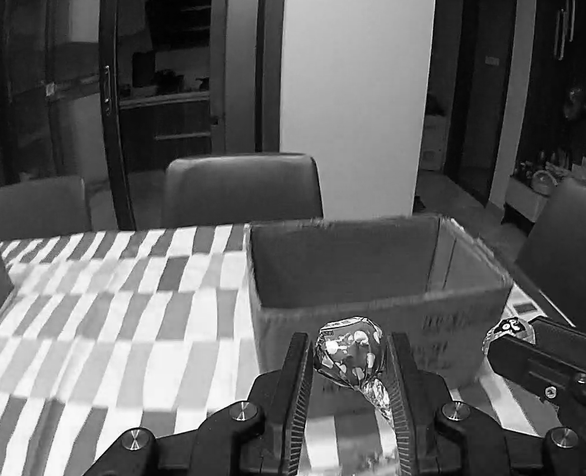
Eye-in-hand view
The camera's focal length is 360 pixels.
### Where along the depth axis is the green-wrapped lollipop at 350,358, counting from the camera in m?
0.11 metres or so.

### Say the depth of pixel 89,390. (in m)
Approximately 0.36 metres.

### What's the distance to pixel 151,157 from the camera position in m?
Roughly 3.32 metres.

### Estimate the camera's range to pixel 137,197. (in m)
Around 2.91 metres.

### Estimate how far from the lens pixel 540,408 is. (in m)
0.30 metres from the camera.

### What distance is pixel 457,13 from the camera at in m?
Estimated at 2.80 metres.

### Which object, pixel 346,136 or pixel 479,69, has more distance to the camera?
Pixel 479,69 is further.

